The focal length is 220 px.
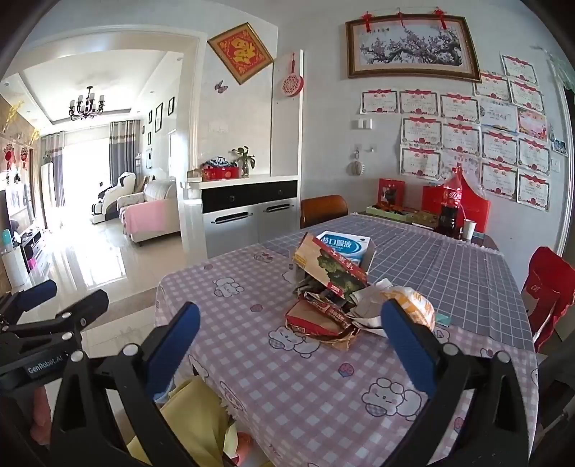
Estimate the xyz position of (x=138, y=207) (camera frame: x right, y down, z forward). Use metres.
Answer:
(-1.888, -0.416, 2.285)

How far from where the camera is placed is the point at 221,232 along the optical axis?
138.0 cm

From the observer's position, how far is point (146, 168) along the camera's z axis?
13.156 ft

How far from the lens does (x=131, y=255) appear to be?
222.8 cm

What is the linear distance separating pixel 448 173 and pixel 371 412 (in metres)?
1.378

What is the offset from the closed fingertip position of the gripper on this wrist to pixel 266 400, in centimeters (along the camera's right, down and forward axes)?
(-2.8, 15.8, 8.7)

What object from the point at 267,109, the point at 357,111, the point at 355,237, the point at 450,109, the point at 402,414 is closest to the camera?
the point at 402,414

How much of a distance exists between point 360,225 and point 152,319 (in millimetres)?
1445

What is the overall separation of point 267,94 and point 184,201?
1.226 metres

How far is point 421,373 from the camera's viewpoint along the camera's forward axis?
62 millimetres

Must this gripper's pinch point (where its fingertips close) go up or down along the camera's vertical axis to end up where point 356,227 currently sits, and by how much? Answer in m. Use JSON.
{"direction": "up", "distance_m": 0.093}

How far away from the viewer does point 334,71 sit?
1.332 metres

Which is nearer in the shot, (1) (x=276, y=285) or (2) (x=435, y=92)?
(1) (x=276, y=285)

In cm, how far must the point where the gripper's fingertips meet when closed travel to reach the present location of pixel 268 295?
32.4

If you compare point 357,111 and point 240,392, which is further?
point 357,111

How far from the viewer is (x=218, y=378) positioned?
0.250 meters

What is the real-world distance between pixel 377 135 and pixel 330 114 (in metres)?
0.423

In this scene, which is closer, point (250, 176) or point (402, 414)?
point (402, 414)

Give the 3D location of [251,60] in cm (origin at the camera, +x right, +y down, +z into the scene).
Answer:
(-33.2, -158.2, 144.3)

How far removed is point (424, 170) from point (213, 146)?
1494mm

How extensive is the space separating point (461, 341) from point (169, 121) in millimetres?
4077

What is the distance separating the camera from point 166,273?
6.212 ft

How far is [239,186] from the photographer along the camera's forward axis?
1.395 metres

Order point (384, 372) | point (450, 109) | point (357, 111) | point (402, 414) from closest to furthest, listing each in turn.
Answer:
point (402, 414) → point (384, 372) → point (450, 109) → point (357, 111)

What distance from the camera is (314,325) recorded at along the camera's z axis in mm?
315

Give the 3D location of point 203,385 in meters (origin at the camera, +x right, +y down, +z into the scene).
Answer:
(-0.195, 0.332, 0.398)

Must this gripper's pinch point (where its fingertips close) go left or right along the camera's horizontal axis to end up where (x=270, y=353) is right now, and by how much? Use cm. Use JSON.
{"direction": "left", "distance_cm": 2.9}
